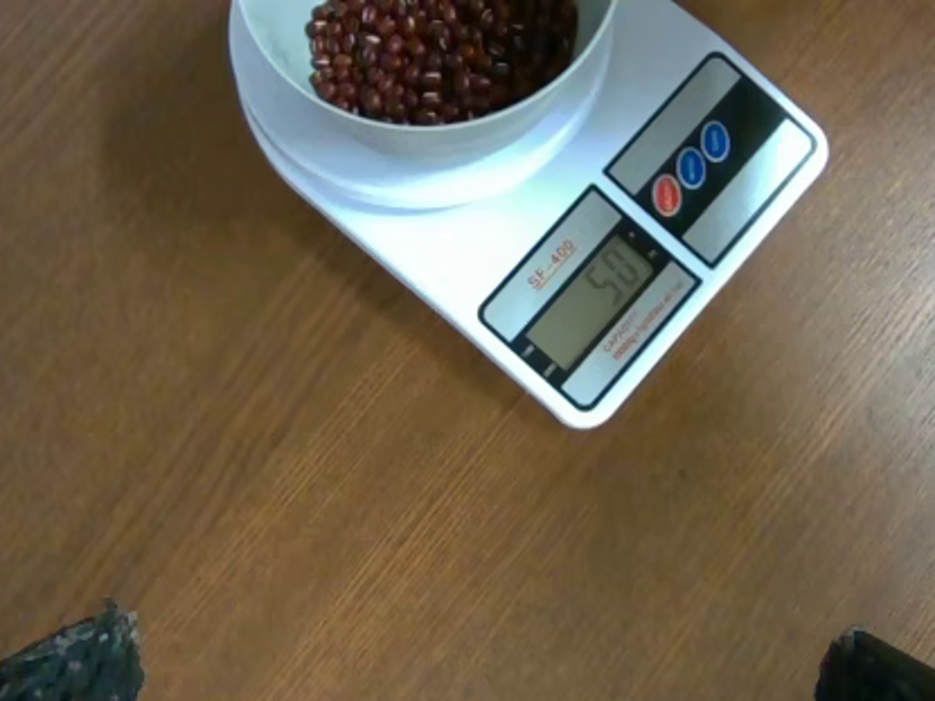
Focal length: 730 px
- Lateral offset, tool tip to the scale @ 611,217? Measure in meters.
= right 0.046
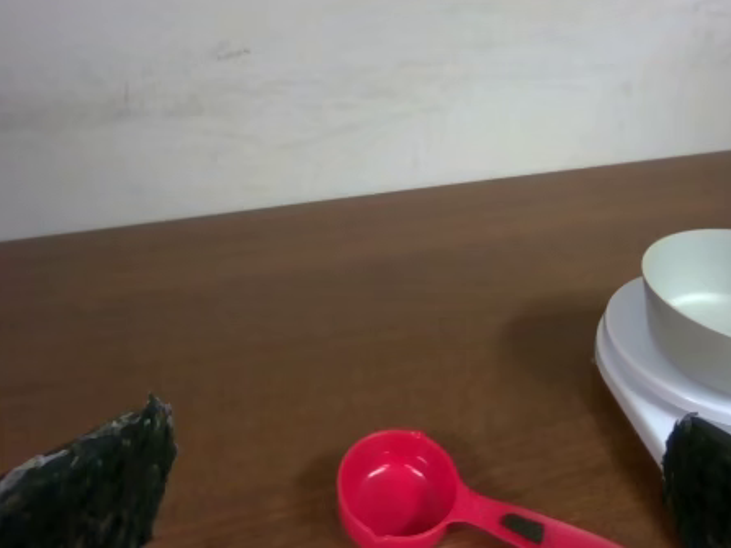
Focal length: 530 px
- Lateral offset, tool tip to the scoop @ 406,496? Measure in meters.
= left 0.010
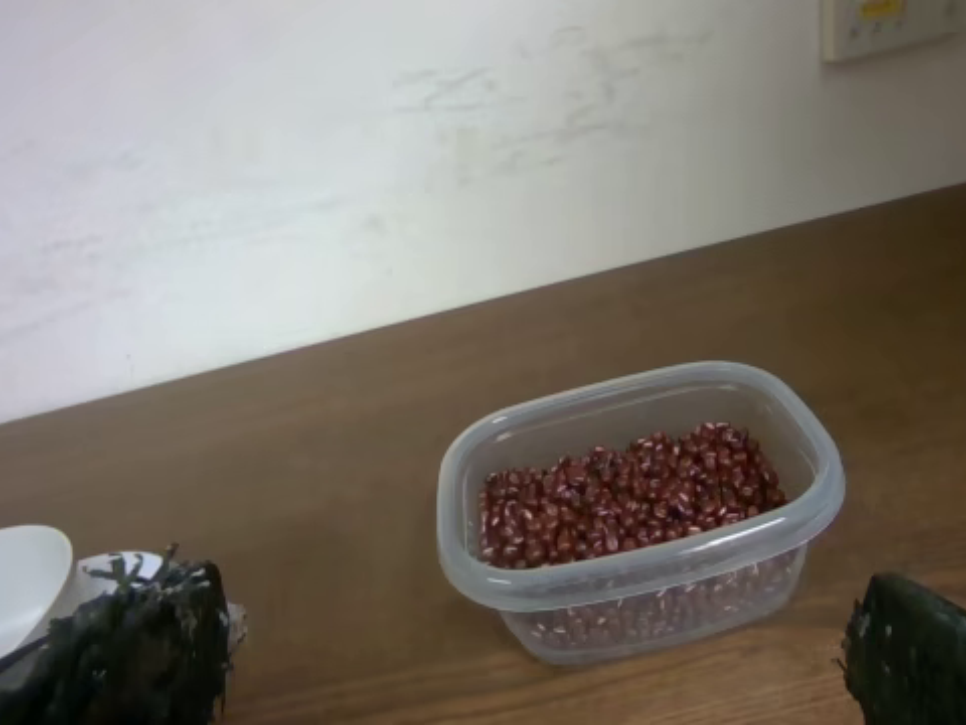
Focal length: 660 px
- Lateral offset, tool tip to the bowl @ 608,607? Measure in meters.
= right 0.022
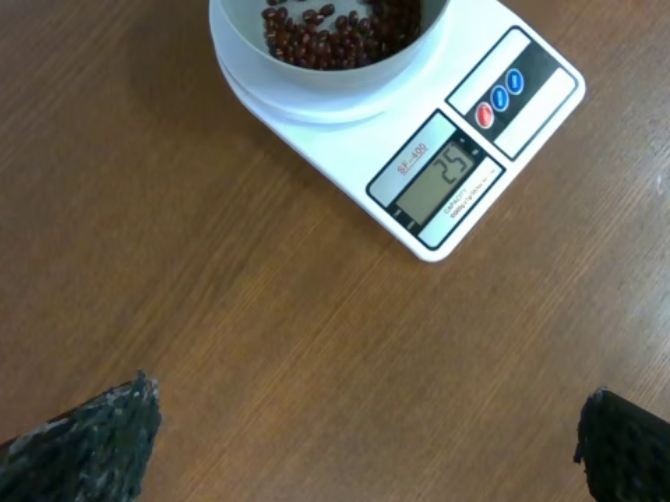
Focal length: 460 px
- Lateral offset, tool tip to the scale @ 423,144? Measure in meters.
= right 0.029
